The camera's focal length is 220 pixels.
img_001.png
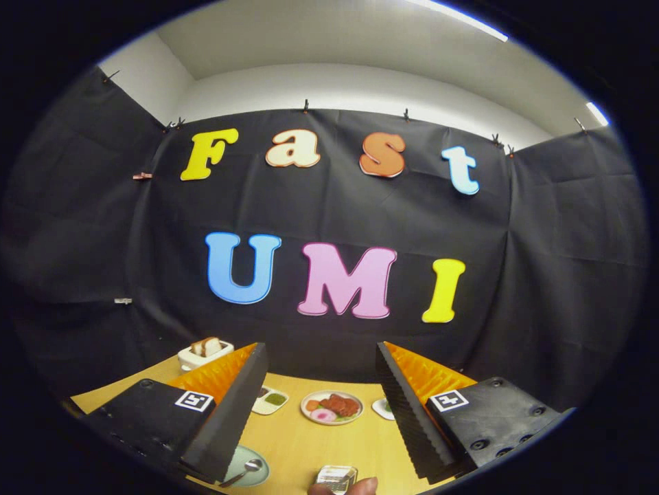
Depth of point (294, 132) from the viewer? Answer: Maybe 84.0 cm.
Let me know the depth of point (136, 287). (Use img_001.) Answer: 80.8 cm or so.
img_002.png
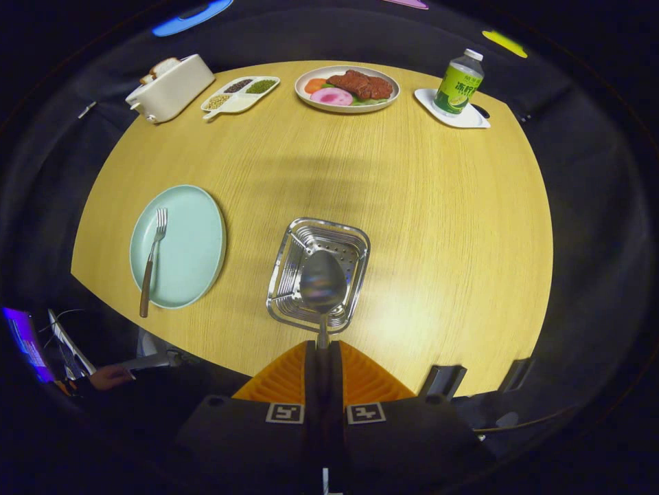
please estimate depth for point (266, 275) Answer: 29.1 cm from the camera.
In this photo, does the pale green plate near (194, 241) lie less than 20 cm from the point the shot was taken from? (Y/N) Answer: N
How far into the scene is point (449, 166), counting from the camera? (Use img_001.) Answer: Roughly 79.5 cm from the viewpoint.
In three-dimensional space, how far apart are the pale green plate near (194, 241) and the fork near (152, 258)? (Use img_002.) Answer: Around 9.6 cm.
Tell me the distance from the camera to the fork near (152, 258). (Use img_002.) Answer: I'd estimate 29.1 cm.
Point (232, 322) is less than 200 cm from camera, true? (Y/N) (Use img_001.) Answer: Y
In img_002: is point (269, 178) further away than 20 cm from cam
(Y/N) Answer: Y
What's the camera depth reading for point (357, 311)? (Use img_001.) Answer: Close to 78.9 cm.
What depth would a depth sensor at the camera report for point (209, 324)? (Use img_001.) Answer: Close to 82.5 cm.
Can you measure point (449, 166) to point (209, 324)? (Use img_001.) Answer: I get 128.8 cm.
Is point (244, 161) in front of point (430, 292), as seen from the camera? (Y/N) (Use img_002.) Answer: N
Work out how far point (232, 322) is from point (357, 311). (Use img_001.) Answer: Estimated: 51.0 cm.
